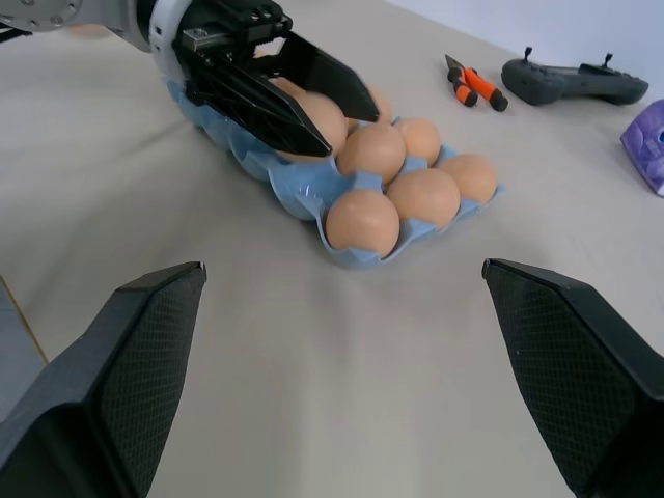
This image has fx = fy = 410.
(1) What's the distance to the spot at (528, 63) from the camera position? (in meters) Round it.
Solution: 0.52
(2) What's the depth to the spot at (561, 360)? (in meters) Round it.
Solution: 0.07
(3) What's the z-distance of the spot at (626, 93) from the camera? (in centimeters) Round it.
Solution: 55
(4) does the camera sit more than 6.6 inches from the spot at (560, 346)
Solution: No
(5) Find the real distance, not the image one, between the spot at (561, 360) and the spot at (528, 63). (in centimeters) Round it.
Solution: 56
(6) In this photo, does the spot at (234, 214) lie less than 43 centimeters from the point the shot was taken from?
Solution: Yes
